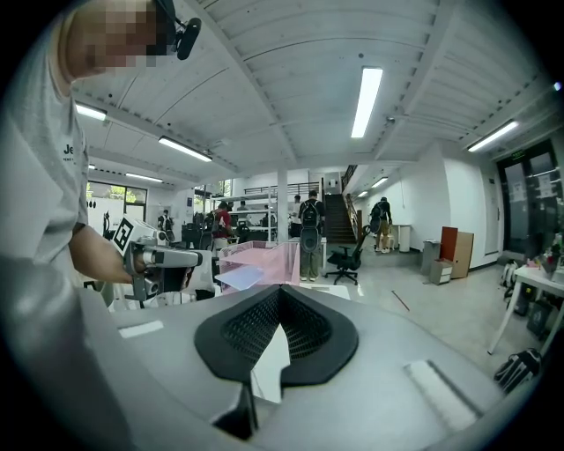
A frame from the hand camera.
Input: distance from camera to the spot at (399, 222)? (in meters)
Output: 3.404 m.
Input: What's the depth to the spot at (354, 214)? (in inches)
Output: 190.1 in.
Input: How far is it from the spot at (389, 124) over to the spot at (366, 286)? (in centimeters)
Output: 293.1 cm.
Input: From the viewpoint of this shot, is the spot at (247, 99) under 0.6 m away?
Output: No.
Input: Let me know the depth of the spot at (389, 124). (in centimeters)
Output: 170.7 cm.
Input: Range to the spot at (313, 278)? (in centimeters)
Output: 246.1 cm.
